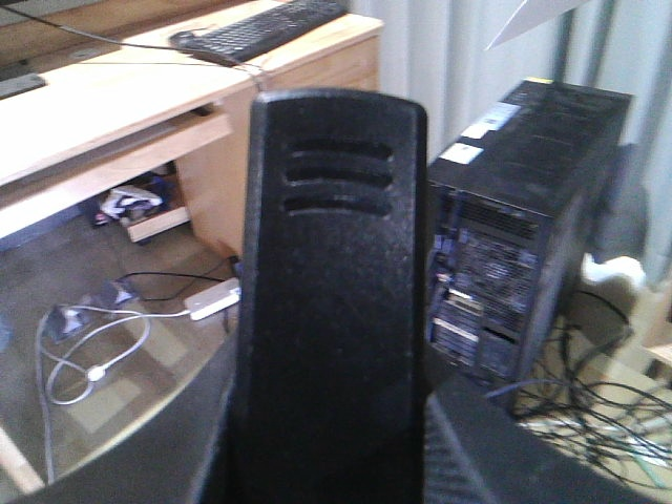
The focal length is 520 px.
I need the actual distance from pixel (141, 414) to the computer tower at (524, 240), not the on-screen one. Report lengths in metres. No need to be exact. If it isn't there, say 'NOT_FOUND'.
Roughly 1.0 meters.

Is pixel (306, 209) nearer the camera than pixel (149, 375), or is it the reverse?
Pixel (306, 209).

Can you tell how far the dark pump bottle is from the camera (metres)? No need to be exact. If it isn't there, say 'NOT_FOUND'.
NOT_FOUND

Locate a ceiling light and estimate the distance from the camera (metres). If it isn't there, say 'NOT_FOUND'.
NOT_FOUND

